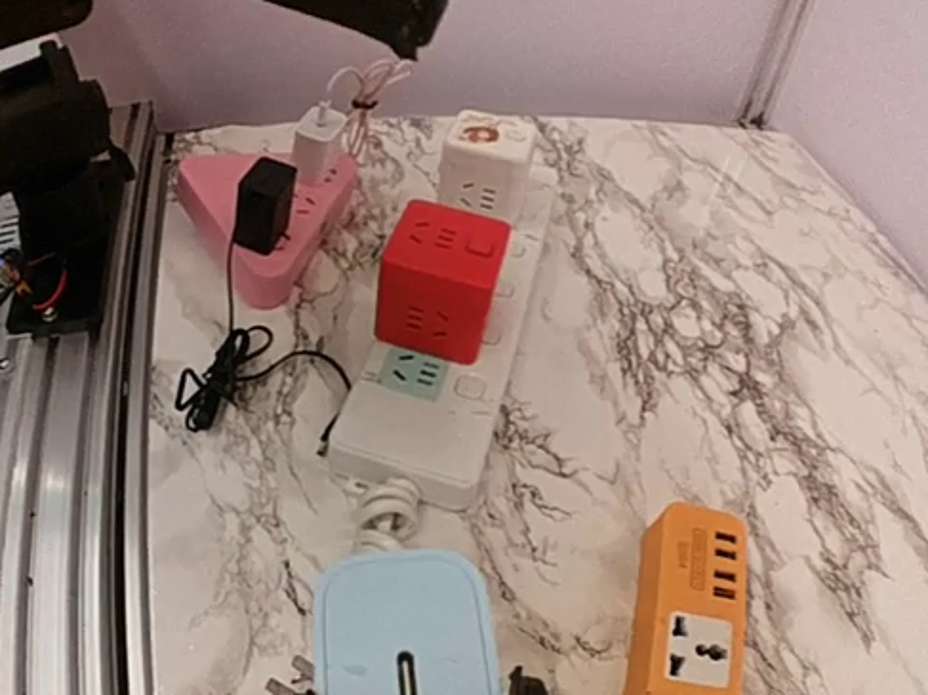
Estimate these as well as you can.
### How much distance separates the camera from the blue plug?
3.5 inches

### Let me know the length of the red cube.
3.3 inches

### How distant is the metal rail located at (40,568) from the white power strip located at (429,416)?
8.7 inches

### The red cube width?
2.3 inches

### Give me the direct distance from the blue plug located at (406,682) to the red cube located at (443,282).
9.9 inches

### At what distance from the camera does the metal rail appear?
11.9 inches

